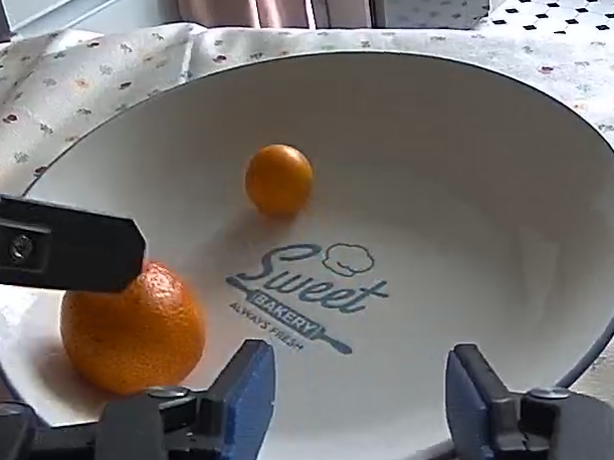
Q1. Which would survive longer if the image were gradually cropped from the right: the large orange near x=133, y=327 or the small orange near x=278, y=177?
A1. the large orange

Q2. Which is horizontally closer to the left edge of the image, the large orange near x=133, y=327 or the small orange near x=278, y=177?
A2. the large orange

